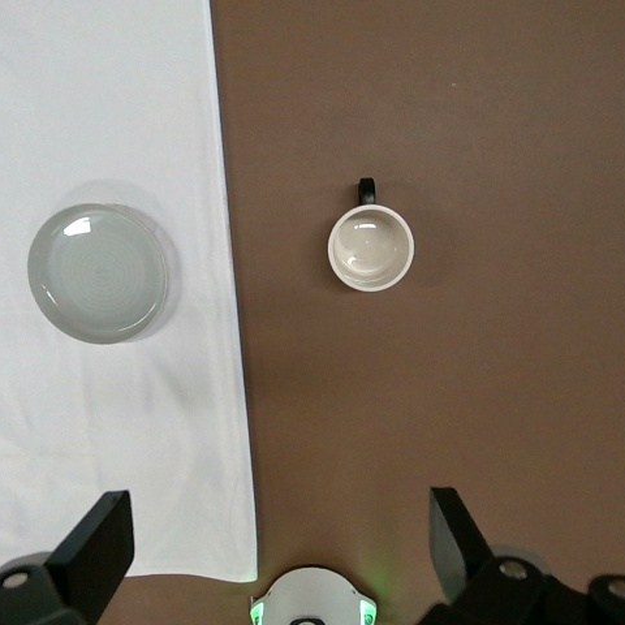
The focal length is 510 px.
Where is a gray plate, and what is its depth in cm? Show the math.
Position in the image: (98, 272)
Edge pixels: (98, 203), (98, 344)
Span in the image = 344 - 203 = 141 px
Actual span ≈ 18.4 cm
Depth = focal length * actual span / span in the image = 510 * 18.4 / 141 = 66.6 cm
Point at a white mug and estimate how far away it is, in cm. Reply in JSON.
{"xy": [370, 249], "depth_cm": 63.2}
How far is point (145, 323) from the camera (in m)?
0.664
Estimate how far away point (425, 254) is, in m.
0.637
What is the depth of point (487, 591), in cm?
9.7
